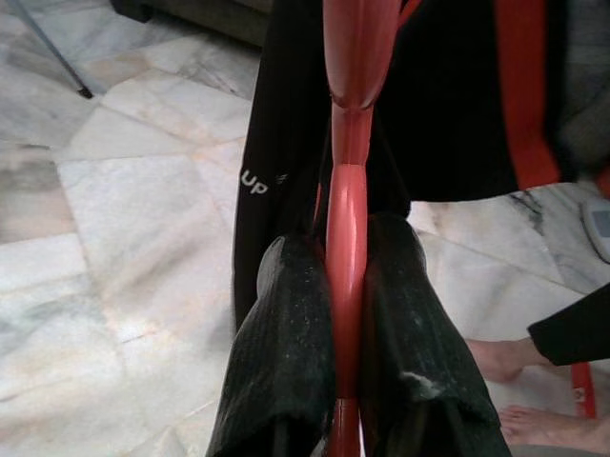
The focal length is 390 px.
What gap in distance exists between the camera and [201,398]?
2.454ft

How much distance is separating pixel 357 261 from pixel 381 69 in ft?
0.125

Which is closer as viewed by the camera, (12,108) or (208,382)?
(208,382)

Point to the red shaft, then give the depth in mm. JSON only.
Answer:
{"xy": [348, 238], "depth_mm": 80}

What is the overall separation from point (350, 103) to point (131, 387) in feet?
2.648

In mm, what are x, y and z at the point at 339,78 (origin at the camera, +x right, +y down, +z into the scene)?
(6, -30, 76)

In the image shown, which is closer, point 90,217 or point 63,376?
point 63,376

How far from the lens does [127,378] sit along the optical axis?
2.413 feet

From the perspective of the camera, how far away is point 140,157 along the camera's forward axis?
40.09 inches

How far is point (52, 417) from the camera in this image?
2.233ft

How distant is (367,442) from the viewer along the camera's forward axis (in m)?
0.062

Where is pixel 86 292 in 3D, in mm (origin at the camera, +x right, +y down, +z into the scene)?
(-472, 137, 807)

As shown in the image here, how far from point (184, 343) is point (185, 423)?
0.492ft

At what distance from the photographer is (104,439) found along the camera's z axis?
0.678 m

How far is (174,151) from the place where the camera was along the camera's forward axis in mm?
1048

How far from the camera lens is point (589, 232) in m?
1.227

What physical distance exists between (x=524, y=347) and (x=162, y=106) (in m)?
1.134

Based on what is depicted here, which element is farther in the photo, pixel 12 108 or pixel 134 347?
pixel 12 108
